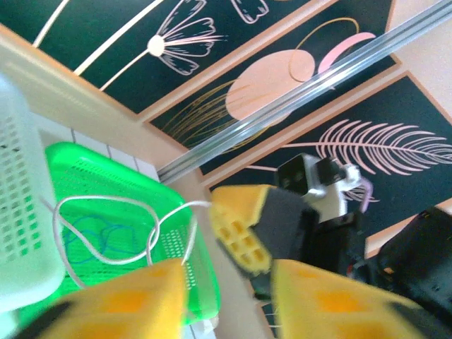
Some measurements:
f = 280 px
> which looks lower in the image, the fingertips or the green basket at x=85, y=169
The fingertips
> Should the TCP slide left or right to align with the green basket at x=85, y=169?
Left
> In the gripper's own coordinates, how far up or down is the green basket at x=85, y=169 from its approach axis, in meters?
Down by 0.114 m
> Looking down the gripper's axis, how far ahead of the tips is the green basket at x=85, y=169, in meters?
0.309 m
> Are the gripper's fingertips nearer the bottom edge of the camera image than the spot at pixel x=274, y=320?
No
